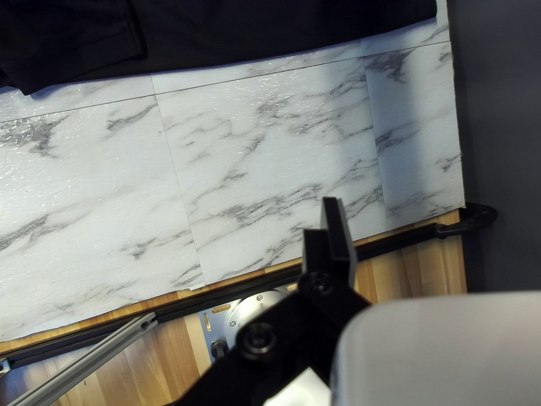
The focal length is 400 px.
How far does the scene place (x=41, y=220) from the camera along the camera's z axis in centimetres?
51.7

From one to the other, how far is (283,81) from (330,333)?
1.673 feet

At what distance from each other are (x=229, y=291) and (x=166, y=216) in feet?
0.470

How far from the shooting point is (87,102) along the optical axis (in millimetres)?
508

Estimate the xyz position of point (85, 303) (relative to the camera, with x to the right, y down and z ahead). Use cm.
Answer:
(-25.2, 13.8, 54.7)

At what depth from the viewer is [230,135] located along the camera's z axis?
1.835 ft

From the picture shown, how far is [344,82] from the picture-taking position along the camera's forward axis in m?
0.587

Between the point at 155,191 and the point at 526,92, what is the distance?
545mm

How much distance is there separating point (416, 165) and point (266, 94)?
0.273 meters

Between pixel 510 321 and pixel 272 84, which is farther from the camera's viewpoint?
pixel 272 84

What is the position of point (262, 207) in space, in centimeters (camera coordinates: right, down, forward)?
(-1.1, 0.7, 58.8)

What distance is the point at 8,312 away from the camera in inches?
20.68

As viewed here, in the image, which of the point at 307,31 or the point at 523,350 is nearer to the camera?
the point at 523,350

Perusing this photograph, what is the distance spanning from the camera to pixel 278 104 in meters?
0.569

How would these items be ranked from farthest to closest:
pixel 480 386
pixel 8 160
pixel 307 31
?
pixel 307 31 > pixel 8 160 > pixel 480 386

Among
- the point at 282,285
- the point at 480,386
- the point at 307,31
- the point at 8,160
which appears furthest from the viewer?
the point at 282,285

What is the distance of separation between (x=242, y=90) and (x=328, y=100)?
12.8 centimetres

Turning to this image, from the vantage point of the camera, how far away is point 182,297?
580 millimetres

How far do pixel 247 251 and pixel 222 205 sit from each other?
0.261 feet

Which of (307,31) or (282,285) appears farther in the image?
(282,285)

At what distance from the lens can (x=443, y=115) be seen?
2.089ft

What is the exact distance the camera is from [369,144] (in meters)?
0.614

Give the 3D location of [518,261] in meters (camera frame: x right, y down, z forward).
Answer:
(0.419, 0.098, 0.655)
